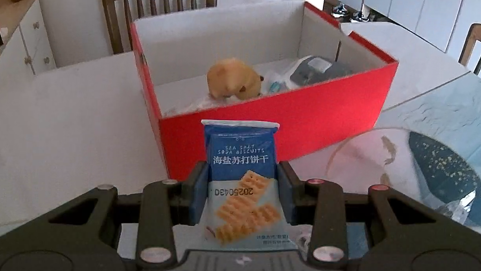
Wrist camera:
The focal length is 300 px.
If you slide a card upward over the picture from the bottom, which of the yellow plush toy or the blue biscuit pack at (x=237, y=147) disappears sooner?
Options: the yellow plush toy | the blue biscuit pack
the blue biscuit pack
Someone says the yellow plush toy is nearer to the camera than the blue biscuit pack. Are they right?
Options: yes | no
no
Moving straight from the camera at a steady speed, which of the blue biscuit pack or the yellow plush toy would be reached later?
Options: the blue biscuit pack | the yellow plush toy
the yellow plush toy
